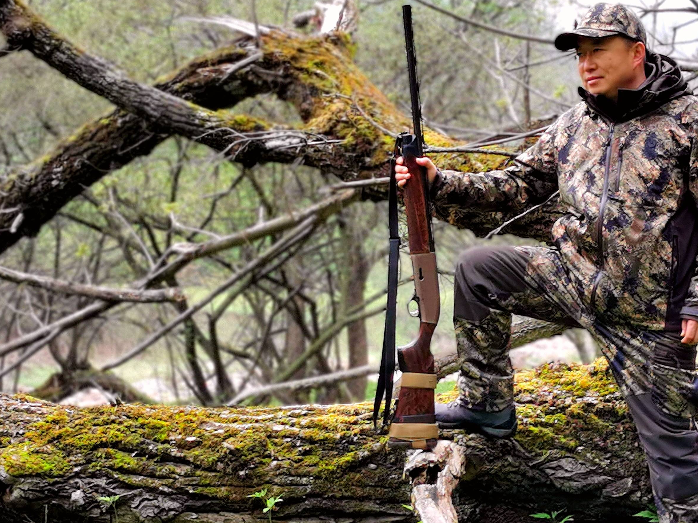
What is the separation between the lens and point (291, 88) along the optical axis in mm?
7202

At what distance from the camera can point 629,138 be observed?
12.6ft

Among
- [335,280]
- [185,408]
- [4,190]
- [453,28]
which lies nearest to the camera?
[185,408]

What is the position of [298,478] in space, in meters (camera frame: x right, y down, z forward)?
(-0.23, 1.00, 4.29)

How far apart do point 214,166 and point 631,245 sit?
997cm

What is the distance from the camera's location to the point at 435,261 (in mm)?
3845

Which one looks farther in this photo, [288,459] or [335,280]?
[335,280]

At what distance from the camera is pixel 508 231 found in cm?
528

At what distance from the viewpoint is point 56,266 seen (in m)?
14.9

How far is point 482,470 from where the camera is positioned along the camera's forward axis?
4.15 m

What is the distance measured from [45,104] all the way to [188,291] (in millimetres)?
5789

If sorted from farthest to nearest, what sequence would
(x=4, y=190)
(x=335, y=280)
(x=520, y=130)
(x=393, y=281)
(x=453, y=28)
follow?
(x=335, y=280), (x=453, y=28), (x=4, y=190), (x=520, y=130), (x=393, y=281)

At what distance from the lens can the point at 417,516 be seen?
4.18 m

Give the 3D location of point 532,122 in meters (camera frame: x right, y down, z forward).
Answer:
(1.17, -0.88, 5.90)

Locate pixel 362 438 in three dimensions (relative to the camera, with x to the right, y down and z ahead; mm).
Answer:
(64, 823, 4313)

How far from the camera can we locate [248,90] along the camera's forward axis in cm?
747

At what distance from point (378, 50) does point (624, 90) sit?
10322mm

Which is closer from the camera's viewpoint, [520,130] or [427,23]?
[520,130]

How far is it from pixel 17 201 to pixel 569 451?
531cm

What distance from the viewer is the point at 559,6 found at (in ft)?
49.0

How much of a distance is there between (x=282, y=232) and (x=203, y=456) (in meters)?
7.08

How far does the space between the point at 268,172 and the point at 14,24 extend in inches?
257

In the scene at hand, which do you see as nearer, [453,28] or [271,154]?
[271,154]
